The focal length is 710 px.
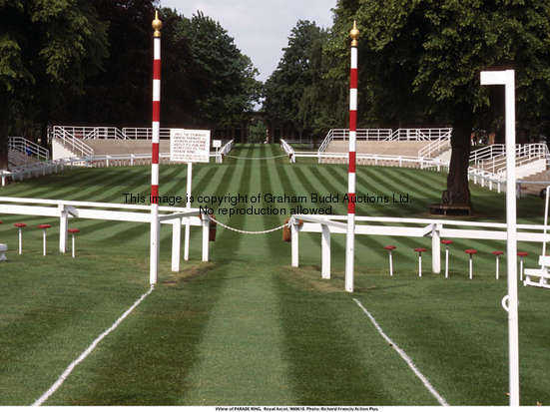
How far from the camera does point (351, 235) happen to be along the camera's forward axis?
1260 cm

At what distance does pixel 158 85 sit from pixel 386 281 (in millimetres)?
6049

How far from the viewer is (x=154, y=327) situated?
9.28 metres

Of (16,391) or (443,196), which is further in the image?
(443,196)

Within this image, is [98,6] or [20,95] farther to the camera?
[98,6]

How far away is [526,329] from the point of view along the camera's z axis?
976 cm

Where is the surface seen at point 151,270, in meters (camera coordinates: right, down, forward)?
(-2.24, 1.17, 12.84)

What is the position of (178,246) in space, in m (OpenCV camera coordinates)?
(-1.93, 0.82, 14.15)

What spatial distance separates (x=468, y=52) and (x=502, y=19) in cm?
172

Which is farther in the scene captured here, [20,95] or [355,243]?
[20,95]

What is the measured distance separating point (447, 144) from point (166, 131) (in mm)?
27172

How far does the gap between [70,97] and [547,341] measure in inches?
2382

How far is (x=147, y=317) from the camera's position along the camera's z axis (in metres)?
9.90

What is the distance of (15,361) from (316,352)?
3.34 metres

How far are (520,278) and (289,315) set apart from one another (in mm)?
7624

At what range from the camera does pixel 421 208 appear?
109 feet

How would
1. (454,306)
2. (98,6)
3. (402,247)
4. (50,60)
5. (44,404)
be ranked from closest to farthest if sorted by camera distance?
1. (44,404)
2. (454,306)
3. (402,247)
4. (50,60)
5. (98,6)

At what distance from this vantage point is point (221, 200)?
34.8 metres

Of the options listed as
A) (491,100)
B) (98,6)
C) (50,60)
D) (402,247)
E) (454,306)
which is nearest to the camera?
(454,306)

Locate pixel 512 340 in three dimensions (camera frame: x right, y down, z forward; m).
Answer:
(2.01, 1.14, 6.04)

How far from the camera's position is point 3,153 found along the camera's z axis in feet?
139

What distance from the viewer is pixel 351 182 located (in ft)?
40.8

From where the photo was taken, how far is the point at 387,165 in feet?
190
